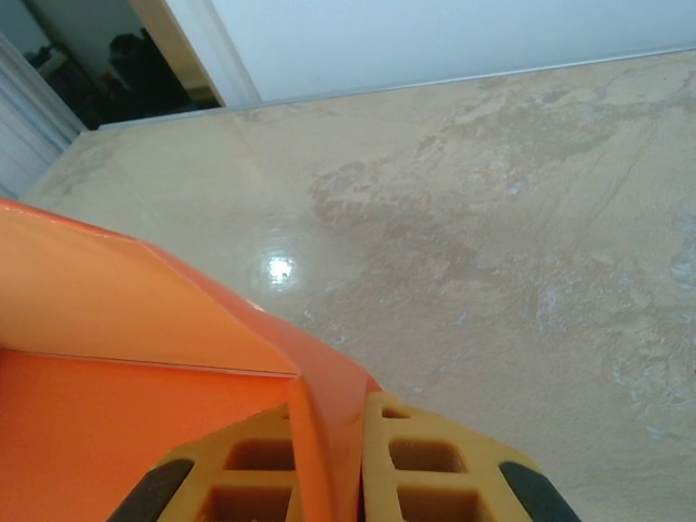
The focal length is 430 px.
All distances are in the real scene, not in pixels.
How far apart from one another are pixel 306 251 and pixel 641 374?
23.4 centimetres

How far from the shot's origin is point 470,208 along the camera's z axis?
32.1 cm

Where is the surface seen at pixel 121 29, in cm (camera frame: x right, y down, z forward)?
(-125.0, -127.4, 236.7)

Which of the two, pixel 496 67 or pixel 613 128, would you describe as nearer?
pixel 613 128

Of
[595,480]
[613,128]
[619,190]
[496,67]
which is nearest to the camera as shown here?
[595,480]

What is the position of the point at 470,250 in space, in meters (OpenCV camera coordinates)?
(0.087, -0.005, 0.299)

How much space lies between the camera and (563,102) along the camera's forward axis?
362mm

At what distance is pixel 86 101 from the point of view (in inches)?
102.92

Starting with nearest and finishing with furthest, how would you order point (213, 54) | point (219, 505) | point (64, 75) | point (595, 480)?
point (219, 505), point (595, 480), point (213, 54), point (64, 75)

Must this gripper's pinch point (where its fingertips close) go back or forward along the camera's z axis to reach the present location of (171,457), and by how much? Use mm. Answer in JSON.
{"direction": "back", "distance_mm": 28}

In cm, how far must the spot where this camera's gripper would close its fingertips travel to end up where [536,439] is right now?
16.5

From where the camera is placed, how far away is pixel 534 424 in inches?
8.64

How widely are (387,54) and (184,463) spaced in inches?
20.74

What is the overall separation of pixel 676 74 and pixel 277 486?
43.3 cm

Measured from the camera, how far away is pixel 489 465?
0.06m

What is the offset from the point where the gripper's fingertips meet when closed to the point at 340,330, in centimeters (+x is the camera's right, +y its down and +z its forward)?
(-0.4, 1.5, 19.7)

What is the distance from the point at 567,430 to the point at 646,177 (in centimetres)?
18.7

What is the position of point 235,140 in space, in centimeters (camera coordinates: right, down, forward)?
(-12.7, -13.6, 49.4)

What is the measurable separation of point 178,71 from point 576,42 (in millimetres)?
518

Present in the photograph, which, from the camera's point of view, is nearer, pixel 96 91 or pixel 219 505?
pixel 219 505

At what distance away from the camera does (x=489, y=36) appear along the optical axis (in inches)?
18.03

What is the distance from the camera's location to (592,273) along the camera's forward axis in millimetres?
260

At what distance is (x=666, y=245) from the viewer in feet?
0.84

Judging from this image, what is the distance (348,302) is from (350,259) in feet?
0.13

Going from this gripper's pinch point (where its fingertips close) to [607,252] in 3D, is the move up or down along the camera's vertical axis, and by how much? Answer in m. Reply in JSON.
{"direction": "up", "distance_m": 0.037}

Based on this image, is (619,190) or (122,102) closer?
(619,190)

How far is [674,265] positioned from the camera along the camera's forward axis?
24.7 cm
